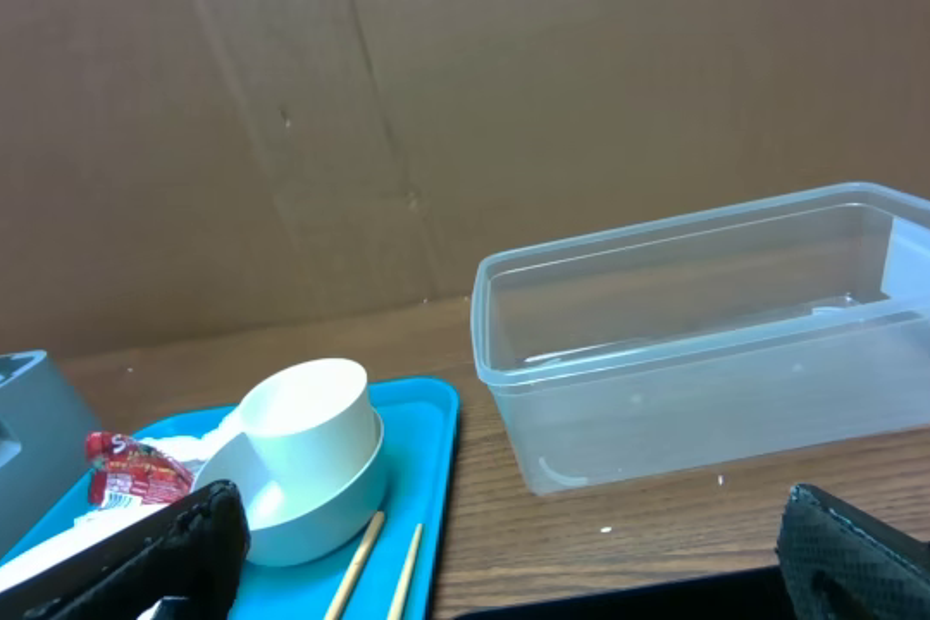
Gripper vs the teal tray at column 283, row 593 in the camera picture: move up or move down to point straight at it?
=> down
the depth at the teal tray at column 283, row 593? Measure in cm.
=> 31.6 cm
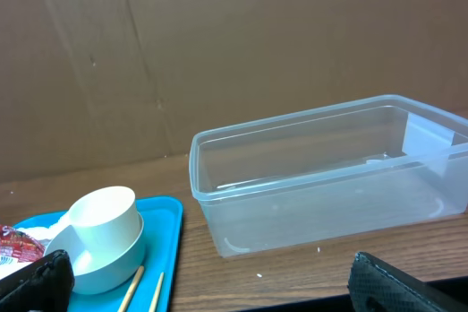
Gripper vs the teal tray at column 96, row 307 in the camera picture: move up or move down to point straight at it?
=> down
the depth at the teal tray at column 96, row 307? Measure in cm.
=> 31.4 cm
